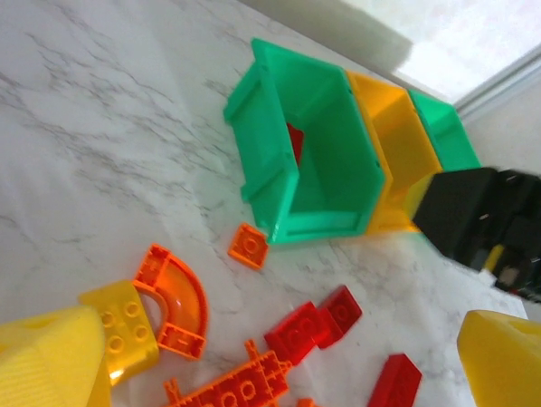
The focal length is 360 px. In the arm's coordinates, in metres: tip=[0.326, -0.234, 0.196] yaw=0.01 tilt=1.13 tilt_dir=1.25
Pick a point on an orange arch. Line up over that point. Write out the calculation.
Orange arch: at (175, 294)
Spot straight below the gripper: (126, 373)
Error right in the picture ~ 0.024 m
Error up in the picture ~ 0.056 m
Picture right, in the arm's axes = (cos(yaw), sin(yaw)) = (cos(0.01), sin(0.01)) = (1.000, 0.010)
Picture up, in the arm's axes = (-sin(yaw), cos(yaw)) = (-0.010, 1.000)
Move = error right * picture right + error up * picture up = 0.024 * (1.000, 0.010) + 0.056 * (-0.010, 1.000) = (0.023, 0.056) m
Target = tip + move = (0.326, -0.234) + (0.023, 0.056) = (0.349, -0.178) m
Length of the move = sqrt(0.023**2 + 0.056**2) = 0.061 m
Already lined up (within 0.02 m)? 0.061 >= 0.02, so no
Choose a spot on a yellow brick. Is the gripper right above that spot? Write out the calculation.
Yellow brick: at (126, 327)
Spot straight below the gripper: (126, 373)
Error right in the picture ~ -0.007 m
Error up in the picture ~ 0.026 m
Picture right, in the arm's axes = (cos(yaw), sin(yaw)) = (cos(0.01), sin(0.01)) = (1.000, 0.010)
Picture up, in the arm's axes = (-sin(yaw), cos(yaw)) = (-0.010, 1.000)
Move = error right * picture right + error up * picture up = -0.007 * (1.000, 0.010) + 0.026 * (-0.010, 1.000) = (-0.007, 0.026) m
Target = tip + move = (0.326, -0.234) + (-0.007, 0.026) = (0.319, -0.208) m
Length of the move = sqrt((-0.007)**2 + 0.026**2) = 0.027 m
Lined up (within 0.02 m)? 0.027 >= 0.02, so no
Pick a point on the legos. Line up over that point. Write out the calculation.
Legos: at (234, 391)
Spot straight below the gripper: (126, 373)
Error right in the picture ~ 0.074 m
Error up in the picture ~ -0.007 m
Picture right, in the arm's axes = (cos(yaw), sin(yaw)) = (cos(0.01), sin(0.01)) = (1.000, 0.010)
Picture up, in the arm's axes = (-sin(yaw), cos(yaw)) = (-0.010, 1.000)
Move = error right * picture right + error up * picture up = 0.074 * (1.000, 0.010) + (-0.007) * (-0.010, 1.000) = (0.074, -0.006) m
Target = tip + move = (0.326, -0.234) + (0.074, -0.006) = (0.400, -0.240) m
Length of the move = sqrt(0.074**2 + (-0.006)**2) = 0.074 m
Already lined up (within 0.02 m)? 0.074 >= 0.02, so no
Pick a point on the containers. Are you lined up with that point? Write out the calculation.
Containers: at (342, 173)
Spot straight below the gripper: (126, 373)
Error right in the picture ~ 0.176 m
Error up in the picture ~ 0.210 m
Picture right, in the arm's axes = (cos(yaw), sin(yaw)) = (cos(0.01), sin(0.01)) = (1.000, 0.010)
Picture up, in the arm's axes = (-sin(yaw), cos(yaw)) = (-0.010, 1.000)
Move = error right * picture right + error up * picture up = 0.176 * (1.000, 0.010) + 0.210 * (-0.010, 1.000) = (0.174, 0.212) m
Target = tip + move = (0.326, -0.234) + (0.174, 0.212) = (0.500, -0.022) m
Length of the move = sqrt(0.174**2 + 0.212**2) = 0.274 m
Lined up (within 0.02 m)? 0.274 >= 0.02, so no
